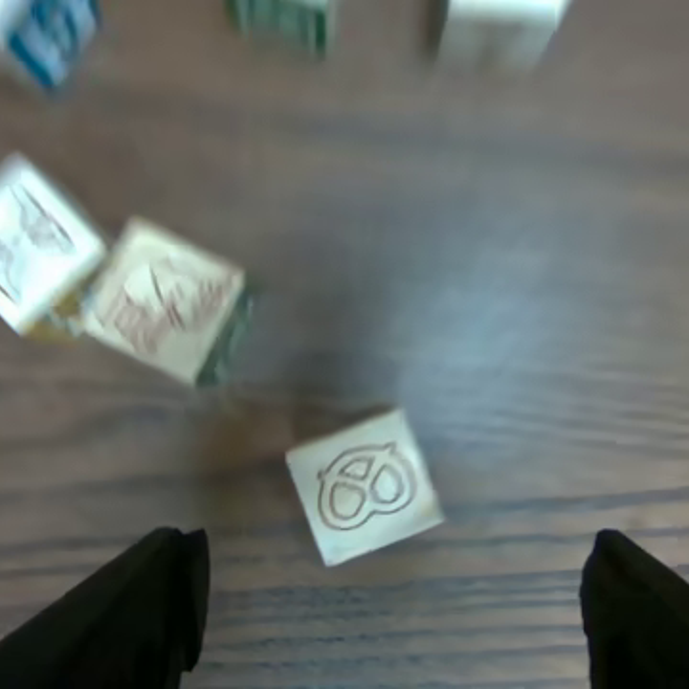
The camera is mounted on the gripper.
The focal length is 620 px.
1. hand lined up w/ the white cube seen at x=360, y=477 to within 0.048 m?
yes
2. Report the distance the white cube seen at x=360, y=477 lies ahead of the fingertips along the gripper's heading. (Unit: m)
Something like 0.047 m.
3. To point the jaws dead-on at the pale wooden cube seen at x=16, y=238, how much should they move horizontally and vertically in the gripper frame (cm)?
It's 8.4 cm to the left and 3.0 cm up.
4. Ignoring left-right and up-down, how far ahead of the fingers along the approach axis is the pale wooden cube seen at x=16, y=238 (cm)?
7.3 cm in the pointing direction.
